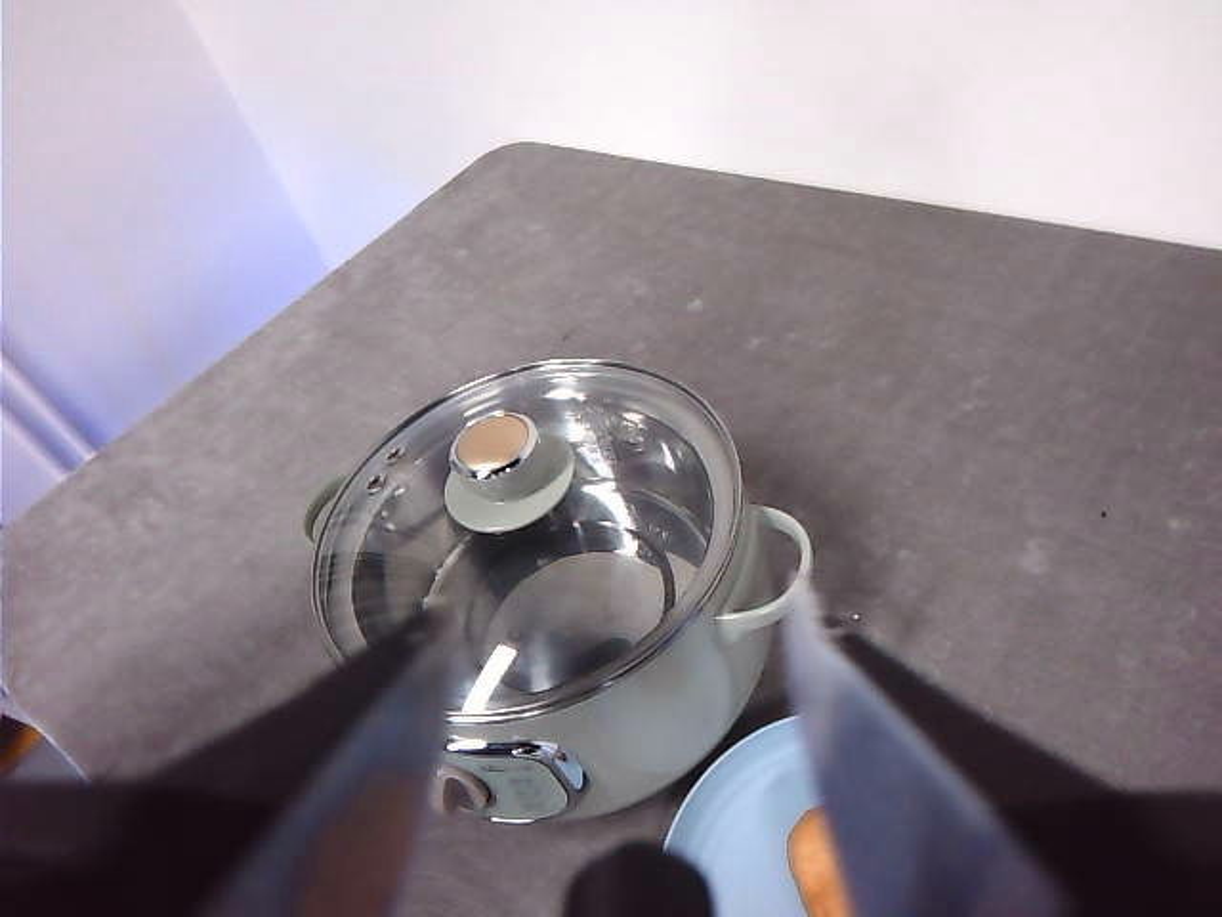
1. Give the pixel coordinates of the plate.
(736, 843)
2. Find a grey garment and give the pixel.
Grey garment not visible
3. Can you see the lid? Reply YES or NO.
YES
